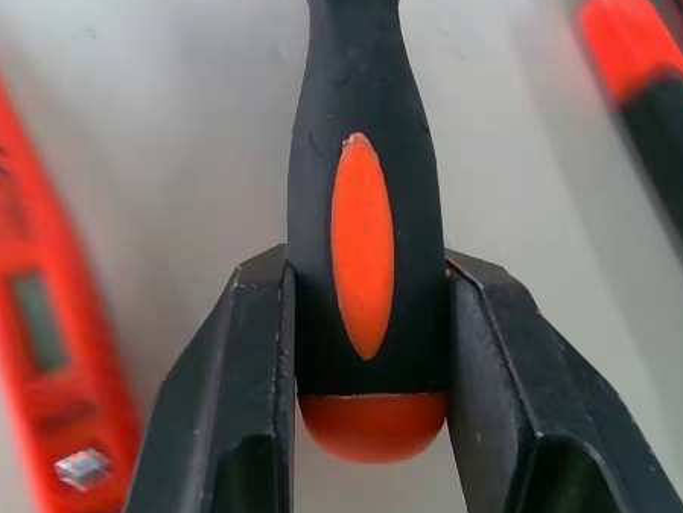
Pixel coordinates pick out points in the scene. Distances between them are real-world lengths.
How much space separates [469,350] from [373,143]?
0.030m

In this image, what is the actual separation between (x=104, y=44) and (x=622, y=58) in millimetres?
100

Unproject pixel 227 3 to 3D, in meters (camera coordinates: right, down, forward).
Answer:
(-0.022, -0.048, 0.112)

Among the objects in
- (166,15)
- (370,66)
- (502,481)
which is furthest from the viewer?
(166,15)

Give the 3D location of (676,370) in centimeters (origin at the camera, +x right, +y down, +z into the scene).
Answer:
(6.1, 2.1, 11.3)

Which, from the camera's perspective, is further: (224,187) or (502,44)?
(502,44)

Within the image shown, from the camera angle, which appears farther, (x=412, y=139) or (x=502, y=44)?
(x=502, y=44)

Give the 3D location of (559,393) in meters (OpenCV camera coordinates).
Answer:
(0.022, 0.014, 0.064)

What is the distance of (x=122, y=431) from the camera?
87mm

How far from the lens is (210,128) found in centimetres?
10.4

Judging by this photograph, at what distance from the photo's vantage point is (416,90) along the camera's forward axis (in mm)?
89

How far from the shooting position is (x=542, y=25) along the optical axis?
5.02 inches

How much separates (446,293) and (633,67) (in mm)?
70

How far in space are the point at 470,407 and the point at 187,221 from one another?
5.4cm

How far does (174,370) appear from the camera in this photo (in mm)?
66

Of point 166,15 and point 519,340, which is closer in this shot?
point 519,340

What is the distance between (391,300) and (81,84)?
0.225 ft

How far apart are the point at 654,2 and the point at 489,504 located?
4.16 inches

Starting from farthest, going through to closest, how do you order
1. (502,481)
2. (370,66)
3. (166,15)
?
(166,15) > (370,66) > (502,481)

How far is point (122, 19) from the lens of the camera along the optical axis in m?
0.109

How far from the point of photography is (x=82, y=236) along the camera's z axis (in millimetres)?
97

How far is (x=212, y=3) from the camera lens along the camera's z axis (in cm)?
11.1

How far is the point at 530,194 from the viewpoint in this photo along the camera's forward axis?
0.119m
